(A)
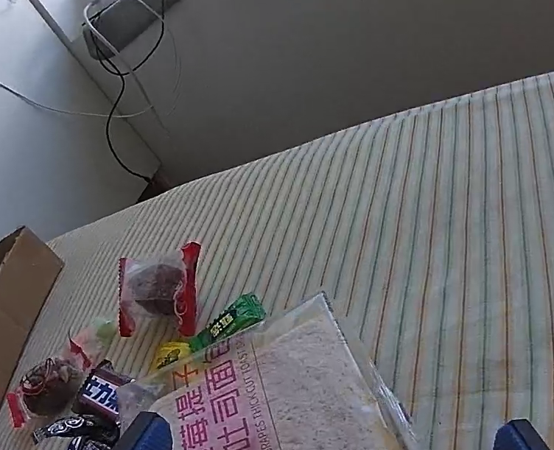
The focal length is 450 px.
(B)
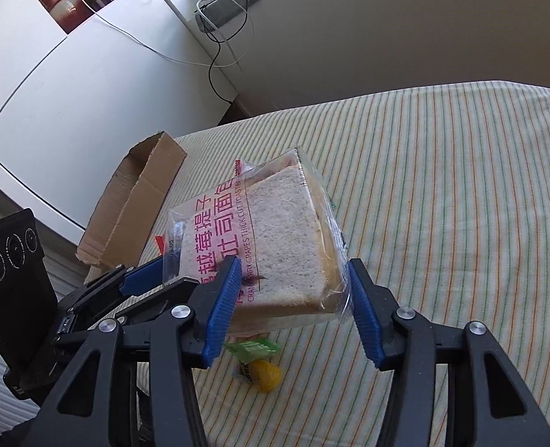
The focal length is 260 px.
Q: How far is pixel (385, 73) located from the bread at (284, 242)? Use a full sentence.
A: The vector from pixel (385, 73) to the bread at (284, 242) has a length of 58.6cm.
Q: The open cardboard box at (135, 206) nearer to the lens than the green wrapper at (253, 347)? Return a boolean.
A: False
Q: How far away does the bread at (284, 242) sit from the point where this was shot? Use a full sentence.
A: The range from the camera to the bread at (284, 242) is 11.6cm.
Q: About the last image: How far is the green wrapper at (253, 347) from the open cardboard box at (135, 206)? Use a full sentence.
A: The real-world distance between the green wrapper at (253, 347) and the open cardboard box at (135, 206) is approximately 29.0cm.
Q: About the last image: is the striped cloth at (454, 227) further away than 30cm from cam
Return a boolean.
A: False
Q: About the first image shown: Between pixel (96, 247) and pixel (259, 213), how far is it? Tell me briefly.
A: Going straight from pixel (259, 213) to pixel (96, 247) covers 21.3cm.
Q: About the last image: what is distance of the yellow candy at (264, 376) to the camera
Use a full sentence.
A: The photo places the yellow candy at (264, 376) at a depth of 16.6cm.
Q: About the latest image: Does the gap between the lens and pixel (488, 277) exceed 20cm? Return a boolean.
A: False
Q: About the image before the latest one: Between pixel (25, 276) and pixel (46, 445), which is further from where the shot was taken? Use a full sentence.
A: Comparing how far pixel (46, 445) and pixel (25, 276) are from the camera, the farther is pixel (25, 276).
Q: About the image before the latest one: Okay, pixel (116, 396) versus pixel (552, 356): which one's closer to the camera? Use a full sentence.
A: In the depth comparison of pixel (116, 396) and pixel (552, 356), the closer one is pixel (552, 356).
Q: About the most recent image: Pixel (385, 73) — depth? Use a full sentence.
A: Relative to the camera, pixel (385, 73) sits at a depth of 49.4cm.
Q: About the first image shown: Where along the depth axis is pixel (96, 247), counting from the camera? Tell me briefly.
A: Pixel (96, 247) sits 43.7cm from the camera.
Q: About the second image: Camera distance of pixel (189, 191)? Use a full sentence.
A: The distance between the camera and pixel (189, 191) comes out to 36.9cm.
